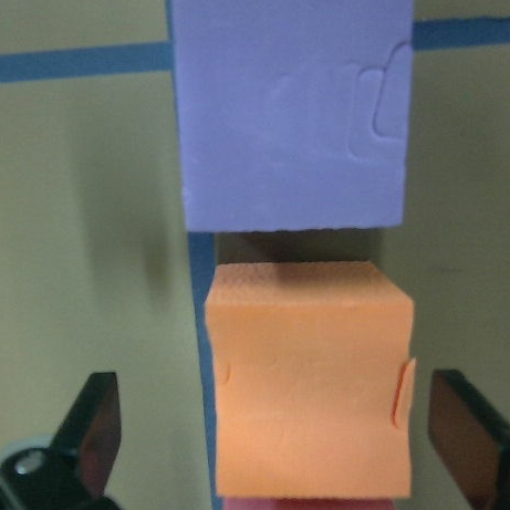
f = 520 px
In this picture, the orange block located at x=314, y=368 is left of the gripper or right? Right.
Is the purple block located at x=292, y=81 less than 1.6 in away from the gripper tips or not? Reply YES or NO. NO.
